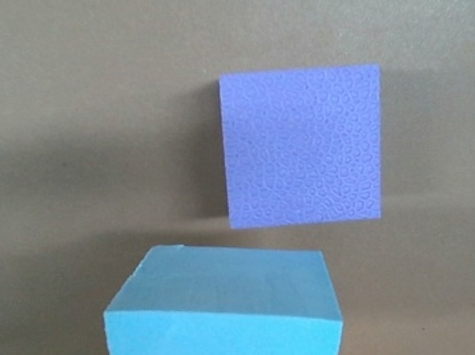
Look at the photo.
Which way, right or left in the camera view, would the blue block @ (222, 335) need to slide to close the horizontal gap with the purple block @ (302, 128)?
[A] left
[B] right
B
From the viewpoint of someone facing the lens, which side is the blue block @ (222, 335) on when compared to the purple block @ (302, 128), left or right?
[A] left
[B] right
B
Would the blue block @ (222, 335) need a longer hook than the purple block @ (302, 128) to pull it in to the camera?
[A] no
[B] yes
A
